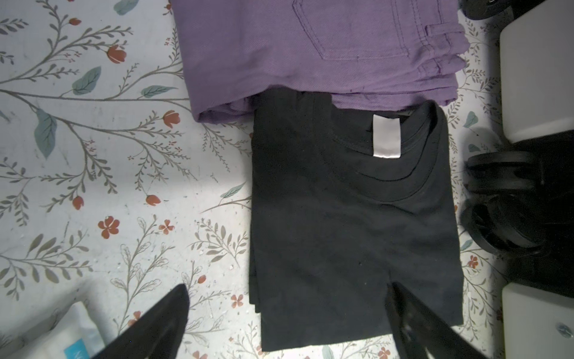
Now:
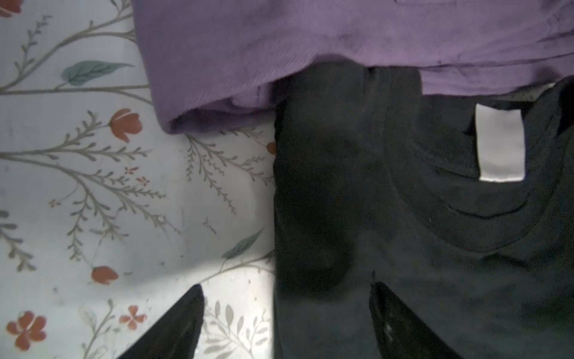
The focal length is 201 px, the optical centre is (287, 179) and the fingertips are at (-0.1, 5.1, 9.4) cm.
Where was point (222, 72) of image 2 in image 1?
[226, 91]
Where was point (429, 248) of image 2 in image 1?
[343, 193]
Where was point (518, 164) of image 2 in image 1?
[397, 148]
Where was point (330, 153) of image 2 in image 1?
[281, 135]
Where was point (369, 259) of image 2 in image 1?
[305, 196]
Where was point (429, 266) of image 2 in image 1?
[344, 204]
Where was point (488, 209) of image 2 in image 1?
[384, 176]
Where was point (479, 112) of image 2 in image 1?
[375, 119]
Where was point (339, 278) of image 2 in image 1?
[287, 205]
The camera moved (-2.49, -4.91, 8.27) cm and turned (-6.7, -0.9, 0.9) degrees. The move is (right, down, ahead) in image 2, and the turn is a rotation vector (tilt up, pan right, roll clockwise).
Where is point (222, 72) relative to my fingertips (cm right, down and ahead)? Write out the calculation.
Match in image 1: (226, 91)
Lens distortion: small
Without the rotation = (226, 91) rotated by (6.7, 0.9, -0.9) degrees = (224, 63)
Parallax in y = 63 − 72 = -9 px, too small to triangulate
Depth ≈ 8.1 cm
Right of the camera ≈ -2.6 cm
Down from the camera ≈ -4.0 cm
From the fingertips = (right, down, depth) − fingertips = (-2.6, -4.0, 8.1) − (-0.1, 5.1, 9.4) = (-2.5, -9.1, -1.3) cm
Is that point where the fingertips would close? no
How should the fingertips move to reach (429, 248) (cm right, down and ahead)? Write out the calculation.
Match in image 1: (343, 193)
Lens distortion: small
Without the rotation = (343, 193) rotated by (6.7, 0.9, -0.9) degrees = (346, 169)
Parallax in x = 346 − 429 = -83 px
Pixels from centre = 346 − 287 = 59 px
Depth = (focal length × move right − pixels from centre × move ahead) ÷ parallax = (201 × (-2.49) − 59 × 8.27) ÷ (-83) = (-500.49 − 487.93) ÷ (-83) = -988.42 ÷ (-83) = 11.9 cm
Right of the camera ≈ 8.4 cm
Down from the camera ≈ 3.8 cm
From the fingertips = (right, down, depth) − fingertips = (8.4, 3.8, 11.9) − (-0.1, 5.1, 9.4) = (8.5, -1.3, 2.5) cm
Is that point where the fingertips would close? no
